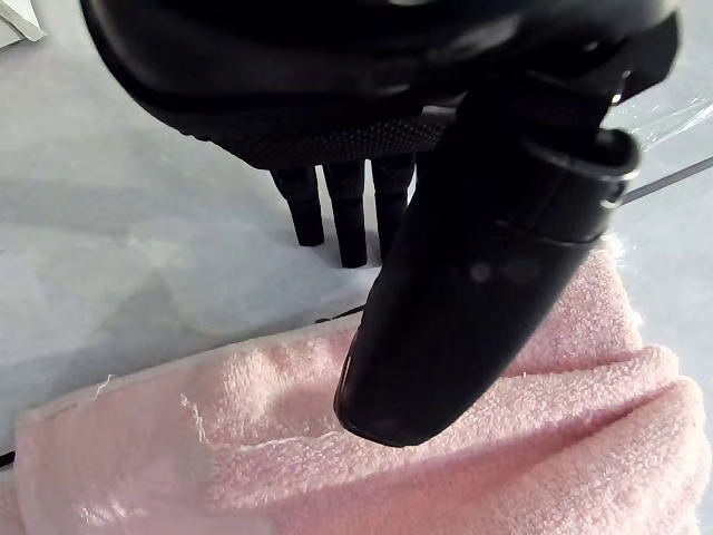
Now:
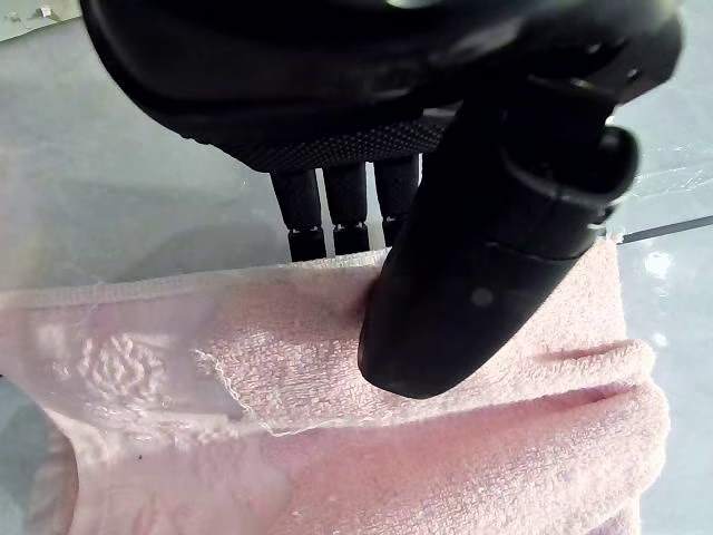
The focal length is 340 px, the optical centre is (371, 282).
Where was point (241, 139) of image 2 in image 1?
on the gripper
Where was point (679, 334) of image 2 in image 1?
[676, 303]
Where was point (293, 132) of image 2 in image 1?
on the gripper
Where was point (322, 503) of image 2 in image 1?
out of view
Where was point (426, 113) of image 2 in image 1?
on the gripper
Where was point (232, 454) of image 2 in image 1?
out of view
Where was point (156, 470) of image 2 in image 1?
out of view
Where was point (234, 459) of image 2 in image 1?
out of view
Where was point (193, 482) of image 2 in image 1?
out of view
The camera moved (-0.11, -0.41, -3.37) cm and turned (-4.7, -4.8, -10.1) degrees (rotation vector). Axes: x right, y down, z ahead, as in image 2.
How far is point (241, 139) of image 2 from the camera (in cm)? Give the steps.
Match in image 1: it moves with the camera, so can't triangulate
Depth ≈ 6.1 cm
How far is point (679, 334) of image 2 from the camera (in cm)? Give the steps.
Match in image 1: (676, 303)
Lens distortion: small
Corrected for the turn = (676, 303) rotated by (4.7, 4.8, 10.1) degrees = (722, 336)
Disparity in x = 722 − 679 = 43 px
Pixels from centre = 722 − 371 = 351 px
Depth = (focal length × move right − pixels from centre × move ahead) / disparity = (340 × (-0.11) − 351 × (-3.37)) / 43 = (-37.4 − (-1182.87)) / 43 = 1145.47 / 43 = 26.6 cm
